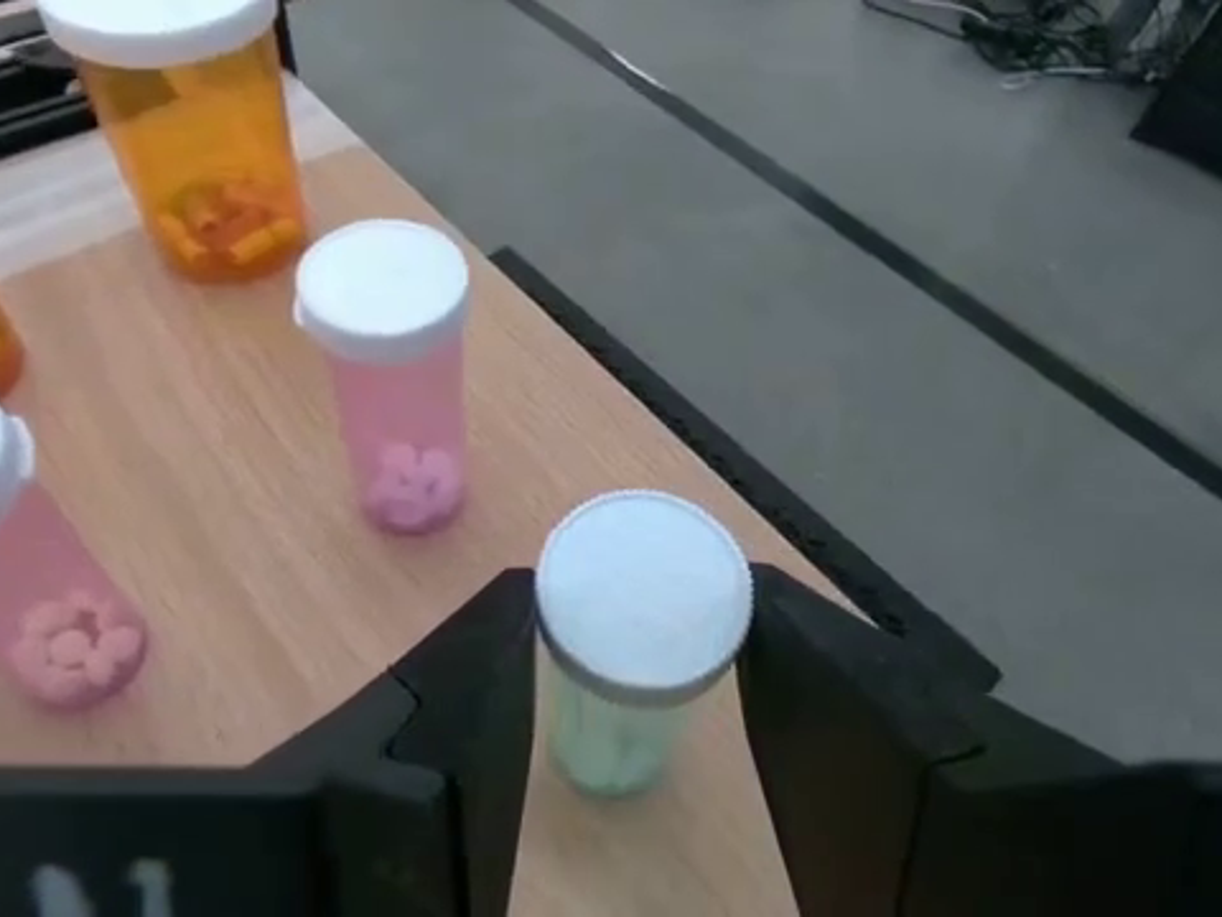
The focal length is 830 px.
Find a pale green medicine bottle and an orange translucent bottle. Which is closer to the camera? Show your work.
Pale green medicine bottle: pixel (642, 584), depth ≈ 9.8 cm
Orange translucent bottle: pixel (174, 59), depth ≈ 16.0 cm
Comparison: 9.8 < 16.0
Closer: pale green medicine bottle
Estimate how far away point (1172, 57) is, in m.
2.148
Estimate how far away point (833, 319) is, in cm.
163.1
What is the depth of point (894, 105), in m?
2.116
